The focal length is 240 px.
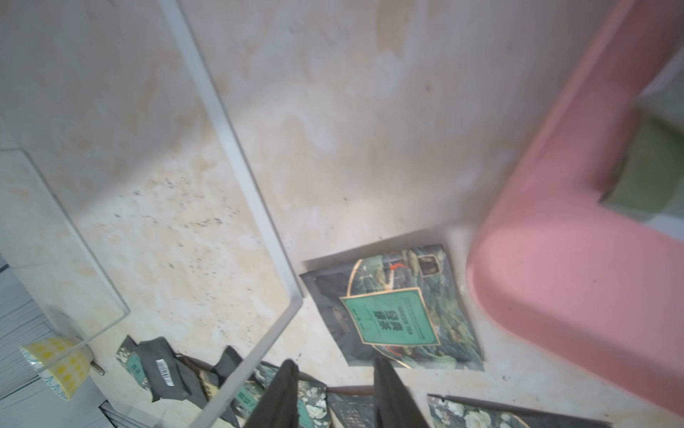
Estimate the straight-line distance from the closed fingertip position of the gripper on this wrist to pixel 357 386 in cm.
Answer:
11.2

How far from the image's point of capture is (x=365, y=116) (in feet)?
0.360

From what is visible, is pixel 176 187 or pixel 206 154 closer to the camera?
pixel 206 154

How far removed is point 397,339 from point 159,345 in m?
0.326

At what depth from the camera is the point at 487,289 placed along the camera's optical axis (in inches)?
4.54

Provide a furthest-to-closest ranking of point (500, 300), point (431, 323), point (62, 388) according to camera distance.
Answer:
point (62, 388)
point (431, 323)
point (500, 300)

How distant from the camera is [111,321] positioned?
37.0 cm

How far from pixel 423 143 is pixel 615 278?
8.7cm

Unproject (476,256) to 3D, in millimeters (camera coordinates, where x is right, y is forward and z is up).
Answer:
(63, 109, -12)

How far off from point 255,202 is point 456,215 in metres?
0.118

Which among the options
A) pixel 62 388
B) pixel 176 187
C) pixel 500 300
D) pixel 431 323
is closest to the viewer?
pixel 500 300

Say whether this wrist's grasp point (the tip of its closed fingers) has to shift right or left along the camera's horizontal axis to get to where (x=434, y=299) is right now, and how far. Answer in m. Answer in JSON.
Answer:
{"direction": "right", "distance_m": 0.052}

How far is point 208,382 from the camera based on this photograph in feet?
0.948

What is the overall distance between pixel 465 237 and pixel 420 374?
9.7cm

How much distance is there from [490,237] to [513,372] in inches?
3.04

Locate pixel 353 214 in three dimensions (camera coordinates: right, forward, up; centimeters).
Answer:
(0.9, 13.1, 0.7)

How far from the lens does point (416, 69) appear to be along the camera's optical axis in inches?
3.75

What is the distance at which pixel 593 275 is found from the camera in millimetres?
94

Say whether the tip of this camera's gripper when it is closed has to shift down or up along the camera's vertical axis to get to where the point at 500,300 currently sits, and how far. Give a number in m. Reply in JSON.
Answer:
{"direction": "up", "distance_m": 0.018}

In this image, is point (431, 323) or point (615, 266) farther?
point (431, 323)

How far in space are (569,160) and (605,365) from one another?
0.298ft

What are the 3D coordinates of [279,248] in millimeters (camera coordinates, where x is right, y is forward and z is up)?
(-40, 164, -13)

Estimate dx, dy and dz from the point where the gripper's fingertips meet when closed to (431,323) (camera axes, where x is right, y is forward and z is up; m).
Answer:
(0.053, 0.041, 0.000)

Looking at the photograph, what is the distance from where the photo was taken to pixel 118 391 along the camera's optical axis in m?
0.514

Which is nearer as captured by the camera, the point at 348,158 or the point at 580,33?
the point at 580,33

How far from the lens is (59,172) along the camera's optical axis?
0.830 ft

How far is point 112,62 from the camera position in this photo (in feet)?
0.533
